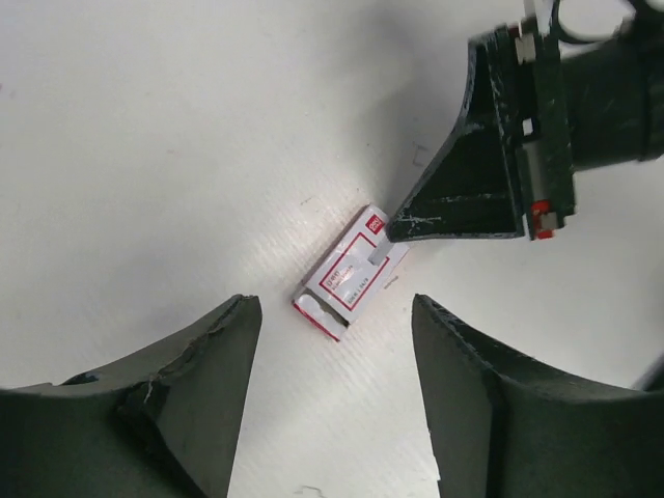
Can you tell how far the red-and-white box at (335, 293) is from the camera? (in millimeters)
252
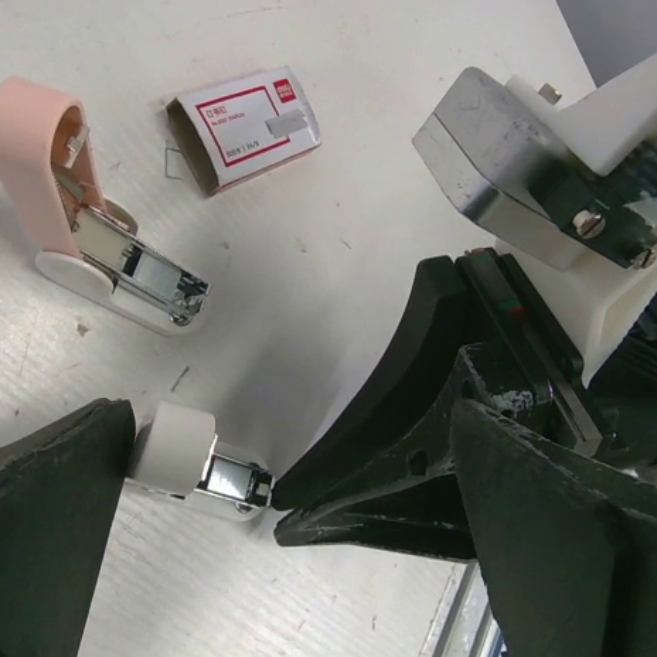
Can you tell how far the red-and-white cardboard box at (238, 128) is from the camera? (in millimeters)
231
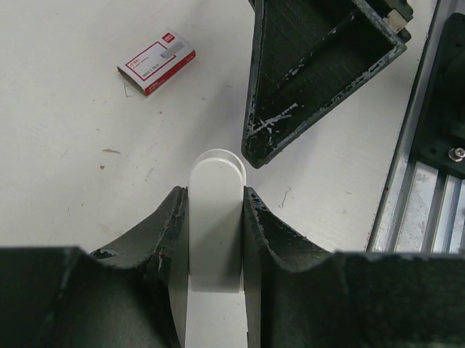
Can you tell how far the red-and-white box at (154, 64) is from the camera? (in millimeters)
302
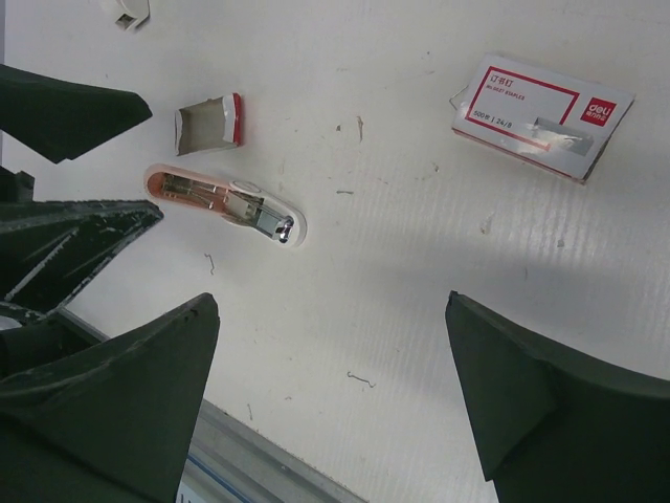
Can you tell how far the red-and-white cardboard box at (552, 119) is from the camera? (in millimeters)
182
